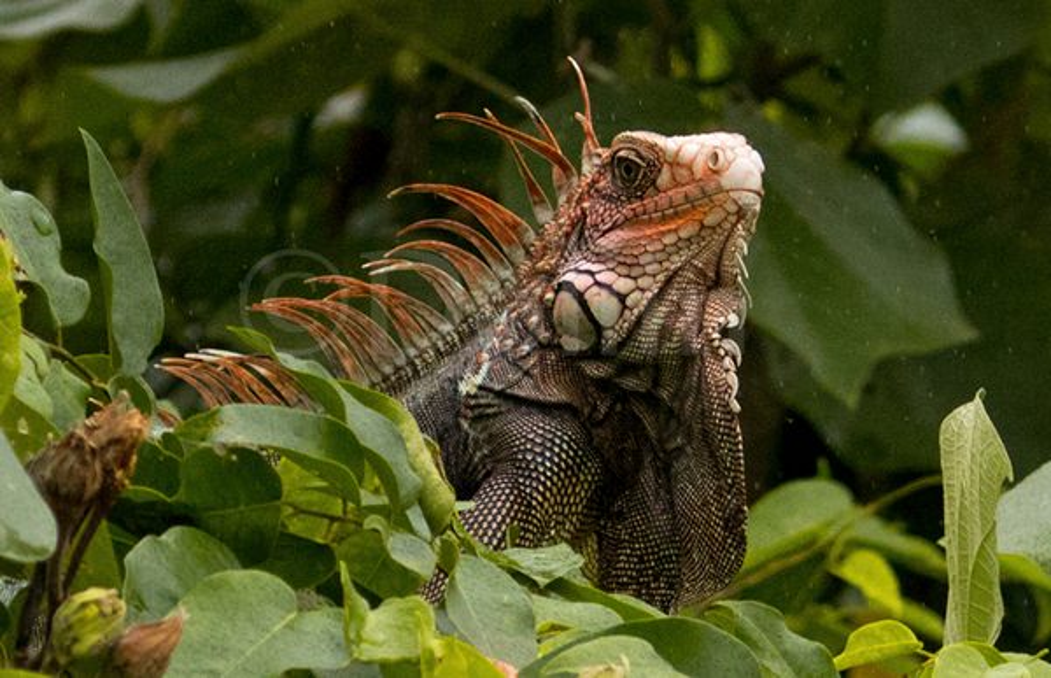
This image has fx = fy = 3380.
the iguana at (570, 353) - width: 6.9in
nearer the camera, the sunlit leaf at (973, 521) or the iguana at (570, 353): The sunlit leaf
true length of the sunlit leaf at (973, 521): 2.9in
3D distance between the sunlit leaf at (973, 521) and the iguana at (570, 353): 8.8in
